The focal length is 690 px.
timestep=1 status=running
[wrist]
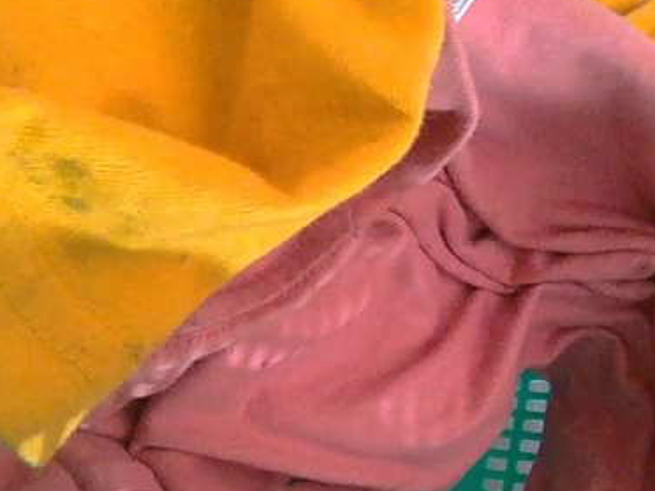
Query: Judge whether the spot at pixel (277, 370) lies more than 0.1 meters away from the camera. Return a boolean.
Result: true
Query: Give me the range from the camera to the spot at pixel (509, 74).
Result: The camera sees the spot at pixel (509, 74) at a depth of 0.188 meters.
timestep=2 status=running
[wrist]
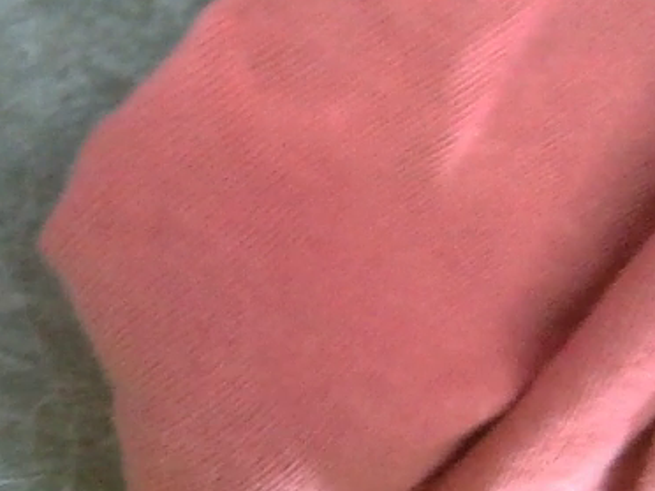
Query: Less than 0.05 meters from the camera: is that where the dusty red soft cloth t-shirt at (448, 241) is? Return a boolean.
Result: false
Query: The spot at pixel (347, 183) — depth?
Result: In camera coordinates, the spot at pixel (347, 183) has a depth of 0.069 meters.
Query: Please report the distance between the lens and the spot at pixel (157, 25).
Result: In this image, the depth of the spot at pixel (157, 25) is roughly 0.064 meters.
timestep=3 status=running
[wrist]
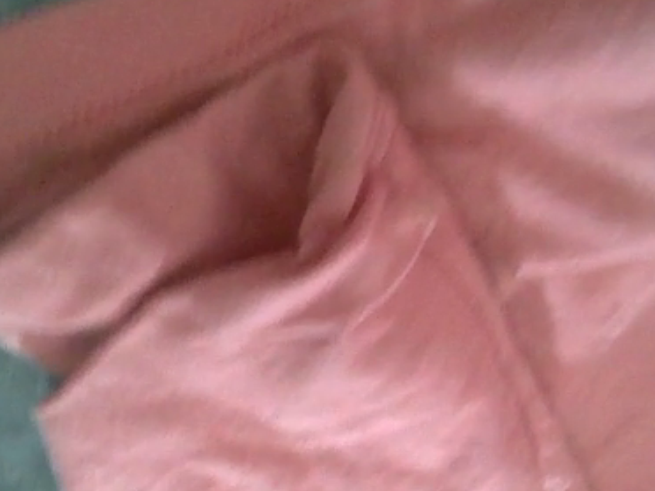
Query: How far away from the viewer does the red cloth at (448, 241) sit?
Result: The range from the camera to the red cloth at (448, 241) is 0.158 meters.
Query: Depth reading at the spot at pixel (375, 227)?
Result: The z-distance from the camera to the spot at pixel (375, 227) is 0.134 meters.
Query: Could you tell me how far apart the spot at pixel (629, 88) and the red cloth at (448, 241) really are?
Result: The actual distance between the spot at pixel (629, 88) and the red cloth at (448, 241) is close to 0.048 meters.
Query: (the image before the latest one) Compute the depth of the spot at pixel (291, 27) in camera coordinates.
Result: The camera depth at the spot at pixel (291, 27) is 0.063 meters.
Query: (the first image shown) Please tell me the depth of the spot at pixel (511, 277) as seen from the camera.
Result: The image puts the spot at pixel (511, 277) at a depth of 0.241 meters.
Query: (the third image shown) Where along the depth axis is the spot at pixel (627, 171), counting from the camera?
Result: The estimated depth of the spot at pixel (627, 171) from the camera is 0.157 meters.
